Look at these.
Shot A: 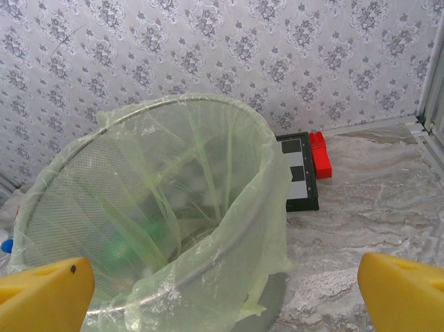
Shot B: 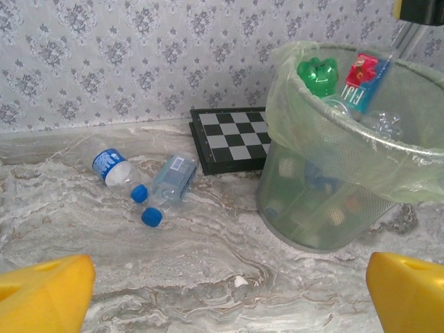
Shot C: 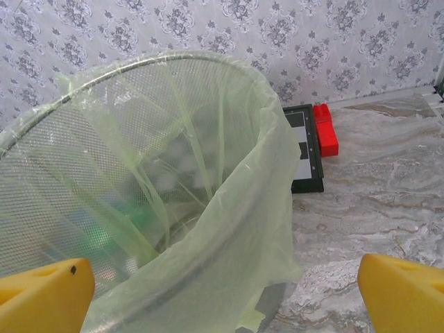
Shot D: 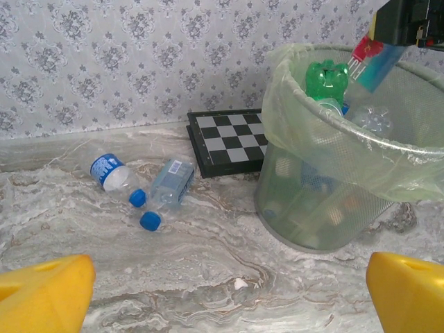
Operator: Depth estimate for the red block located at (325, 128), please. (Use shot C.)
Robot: About 493 millimetres
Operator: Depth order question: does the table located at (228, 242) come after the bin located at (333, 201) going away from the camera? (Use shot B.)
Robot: Yes
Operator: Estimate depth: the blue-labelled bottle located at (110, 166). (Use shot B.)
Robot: About 490 millimetres
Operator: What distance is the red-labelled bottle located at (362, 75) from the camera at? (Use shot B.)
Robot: About 427 millimetres
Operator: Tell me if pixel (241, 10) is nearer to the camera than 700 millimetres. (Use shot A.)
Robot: Yes
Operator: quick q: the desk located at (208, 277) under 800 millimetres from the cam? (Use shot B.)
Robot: Yes
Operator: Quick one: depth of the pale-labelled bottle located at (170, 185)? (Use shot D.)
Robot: About 486 millimetres
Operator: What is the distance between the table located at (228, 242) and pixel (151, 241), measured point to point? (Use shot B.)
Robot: About 134 millimetres
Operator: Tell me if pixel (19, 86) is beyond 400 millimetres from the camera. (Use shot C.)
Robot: Yes
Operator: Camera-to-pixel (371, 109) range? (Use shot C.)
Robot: About 533 millimetres
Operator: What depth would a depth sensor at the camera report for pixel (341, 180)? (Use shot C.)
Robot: About 451 millimetres
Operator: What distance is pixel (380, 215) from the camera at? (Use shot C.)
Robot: About 396 millimetres
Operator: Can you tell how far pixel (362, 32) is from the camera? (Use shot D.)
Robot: About 735 millimetres
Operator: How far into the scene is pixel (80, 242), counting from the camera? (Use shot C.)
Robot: About 306 millimetres
